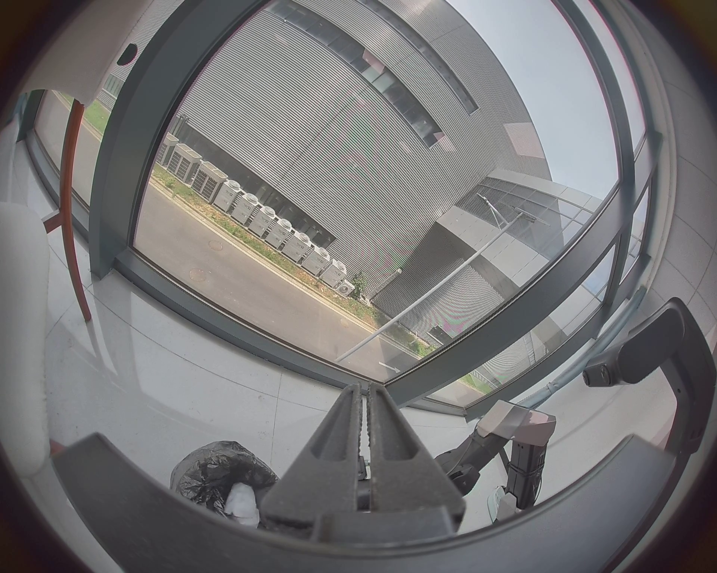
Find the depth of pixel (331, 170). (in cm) 45.3
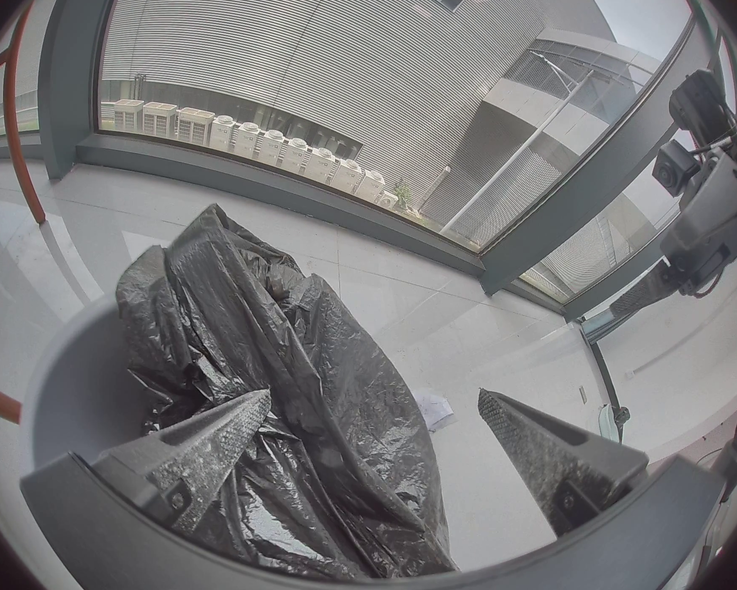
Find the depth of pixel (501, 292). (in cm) 96.9
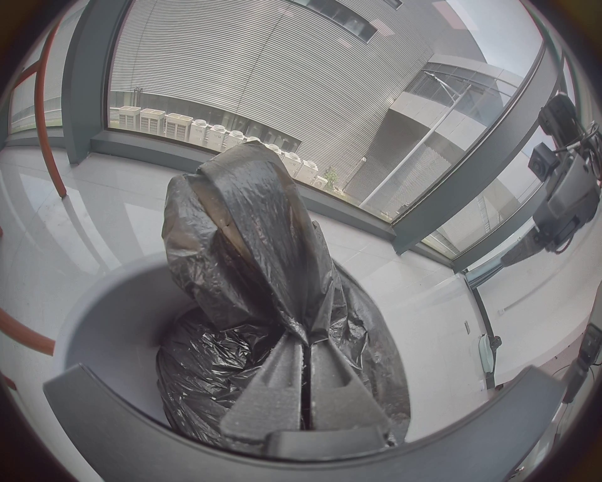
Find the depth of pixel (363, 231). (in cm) 76.5
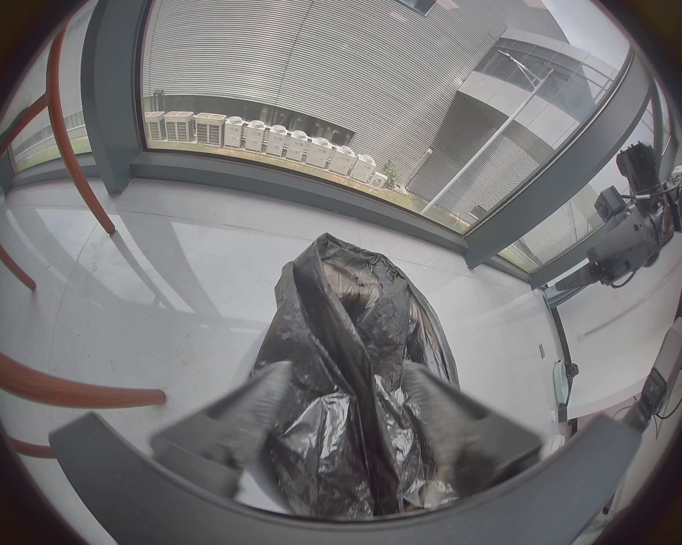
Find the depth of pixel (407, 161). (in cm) 52.6
